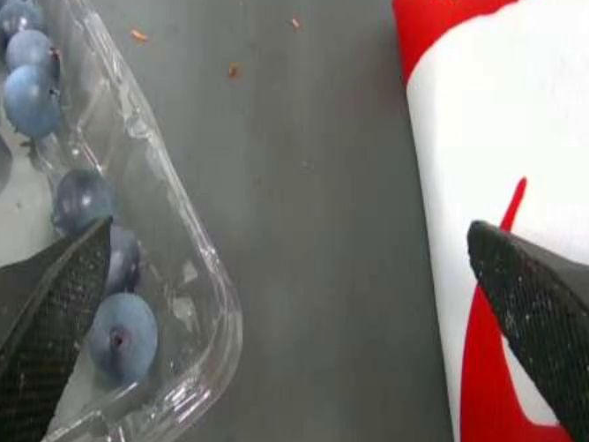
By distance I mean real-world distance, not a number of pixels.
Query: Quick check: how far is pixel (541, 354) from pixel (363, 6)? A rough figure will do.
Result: 0.22 m
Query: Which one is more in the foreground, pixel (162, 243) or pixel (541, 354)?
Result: Pixel (541, 354)
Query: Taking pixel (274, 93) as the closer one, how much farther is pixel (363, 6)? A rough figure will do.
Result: 0.07 m
